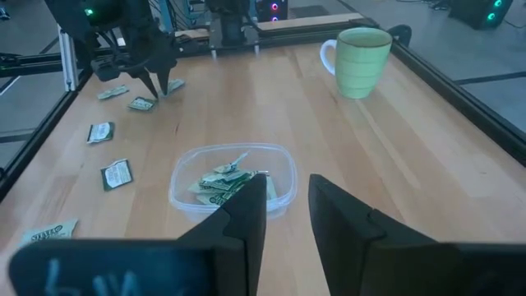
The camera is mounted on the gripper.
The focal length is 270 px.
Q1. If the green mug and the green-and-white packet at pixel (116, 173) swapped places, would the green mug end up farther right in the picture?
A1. no

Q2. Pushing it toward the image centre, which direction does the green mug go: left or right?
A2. left

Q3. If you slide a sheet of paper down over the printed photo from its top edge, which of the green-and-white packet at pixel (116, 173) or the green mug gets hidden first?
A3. the green mug

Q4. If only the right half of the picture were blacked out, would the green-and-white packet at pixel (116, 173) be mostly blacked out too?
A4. no

